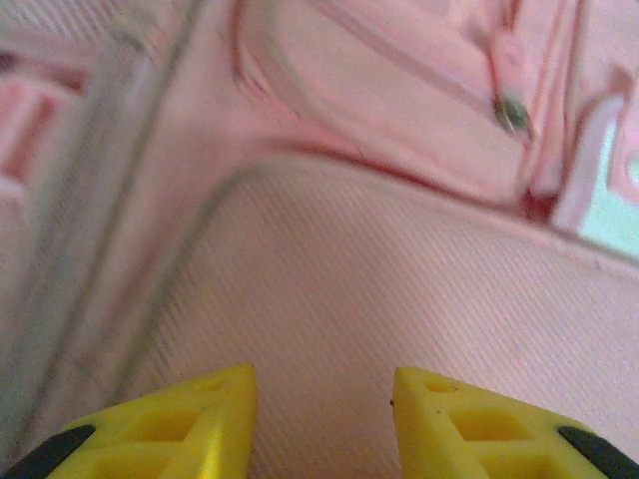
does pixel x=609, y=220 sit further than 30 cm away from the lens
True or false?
False.

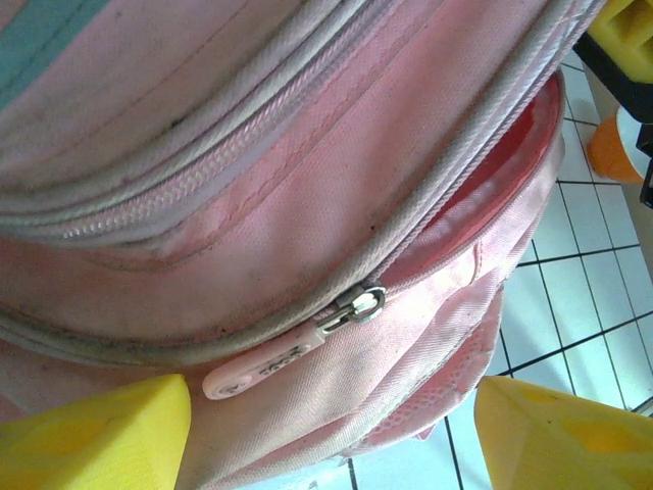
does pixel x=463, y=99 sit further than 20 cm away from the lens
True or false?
False.

